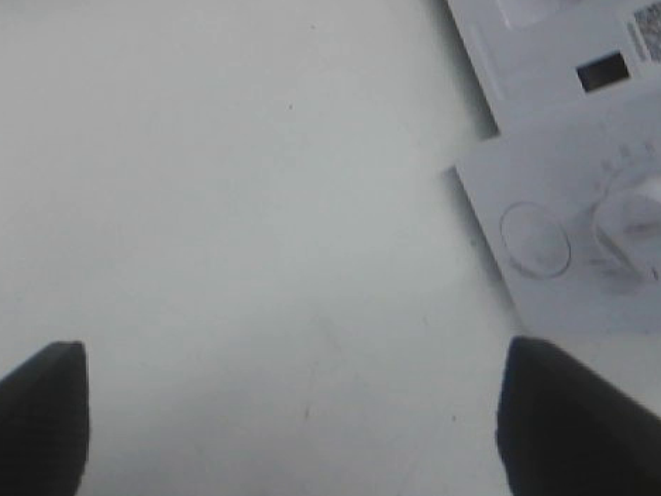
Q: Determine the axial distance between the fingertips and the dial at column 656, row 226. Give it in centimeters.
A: Close to 11.9cm.
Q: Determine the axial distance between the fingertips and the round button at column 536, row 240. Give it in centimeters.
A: Close to 18.2cm.
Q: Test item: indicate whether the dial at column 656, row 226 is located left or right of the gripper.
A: Easy: right.
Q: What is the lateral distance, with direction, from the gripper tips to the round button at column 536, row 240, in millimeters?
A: About 109mm right, I think.
